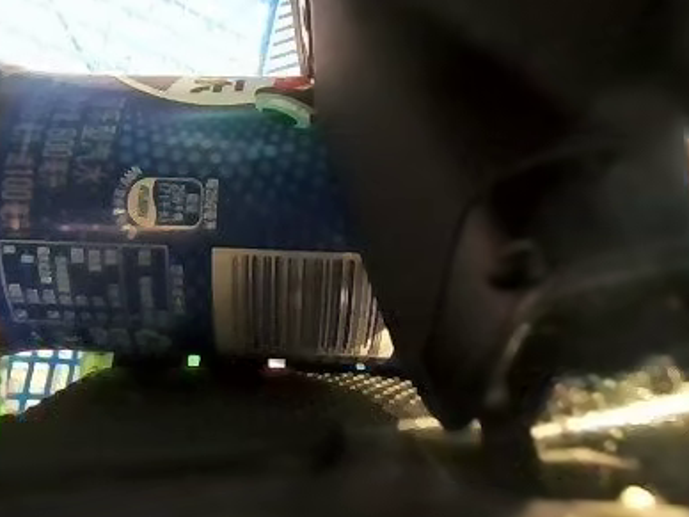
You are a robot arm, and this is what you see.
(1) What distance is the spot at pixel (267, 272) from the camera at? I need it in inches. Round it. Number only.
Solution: 3
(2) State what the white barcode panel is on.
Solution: The barcode panel is on the dark blue printed package.
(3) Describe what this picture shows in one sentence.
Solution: A dim close-up shows a dark blue printed package with a barcode lying on its side, with a large dark shape blocking the right side of the view and bright light at the top left.
